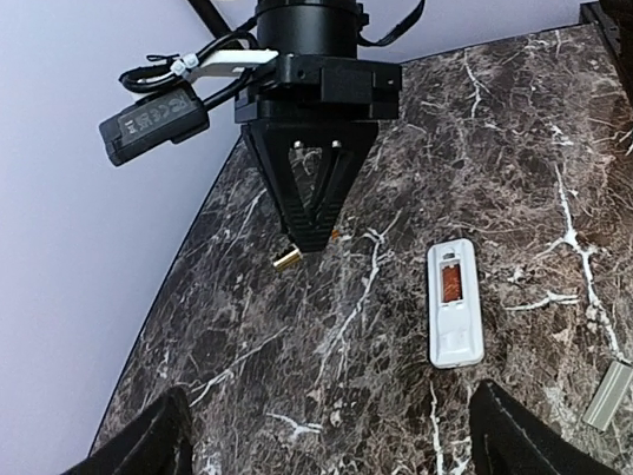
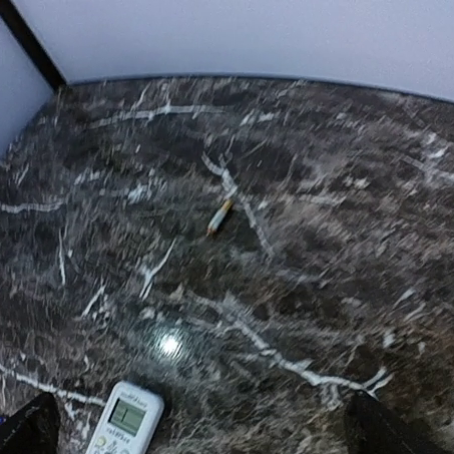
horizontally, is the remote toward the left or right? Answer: left
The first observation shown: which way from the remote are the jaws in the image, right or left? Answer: left
